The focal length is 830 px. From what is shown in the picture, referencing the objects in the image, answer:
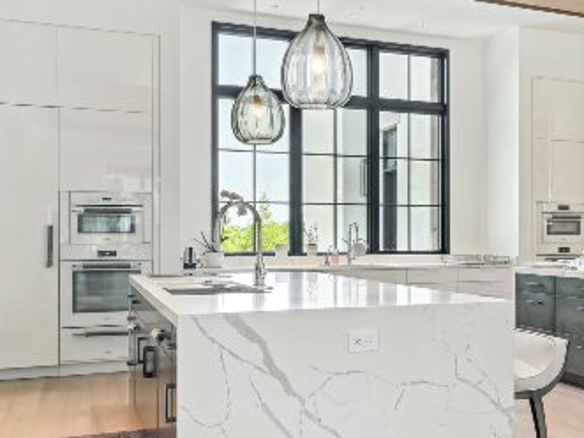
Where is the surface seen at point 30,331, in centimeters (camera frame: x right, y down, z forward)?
(-176, 78, 620)

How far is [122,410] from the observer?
202 inches

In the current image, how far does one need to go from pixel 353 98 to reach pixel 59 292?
3.21 meters

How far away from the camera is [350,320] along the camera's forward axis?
274 centimetres

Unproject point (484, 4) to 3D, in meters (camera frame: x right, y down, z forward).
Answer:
(1.65, -1.84, 6.94)

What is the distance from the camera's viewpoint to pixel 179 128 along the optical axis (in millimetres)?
6730

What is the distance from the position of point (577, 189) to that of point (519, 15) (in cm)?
181

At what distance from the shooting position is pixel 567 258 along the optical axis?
753 centimetres

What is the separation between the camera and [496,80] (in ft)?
26.4

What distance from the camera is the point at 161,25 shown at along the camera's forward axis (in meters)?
6.53

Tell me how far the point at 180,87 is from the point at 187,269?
1.61 m

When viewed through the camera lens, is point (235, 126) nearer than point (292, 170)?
Yes

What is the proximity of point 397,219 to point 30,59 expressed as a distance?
11.6 ft

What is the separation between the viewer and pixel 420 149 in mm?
8150

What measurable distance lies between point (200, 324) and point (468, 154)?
6.03 m

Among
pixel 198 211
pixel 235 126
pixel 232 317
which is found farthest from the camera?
pixel 198 211

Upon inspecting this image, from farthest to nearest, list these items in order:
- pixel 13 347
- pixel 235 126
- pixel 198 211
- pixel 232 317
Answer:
1. pixel 198 211
2. pixel 13 347
3. pixel 235 126
4. pixel 232 317

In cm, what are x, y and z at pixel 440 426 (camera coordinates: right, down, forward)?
(51, 71, 282)

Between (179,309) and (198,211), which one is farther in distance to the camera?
(198,211)

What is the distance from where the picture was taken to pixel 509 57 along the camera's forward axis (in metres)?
7.81

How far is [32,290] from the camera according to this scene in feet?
20.4

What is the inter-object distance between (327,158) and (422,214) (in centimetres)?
114

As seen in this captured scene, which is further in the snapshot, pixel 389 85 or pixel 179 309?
pixel 389 85
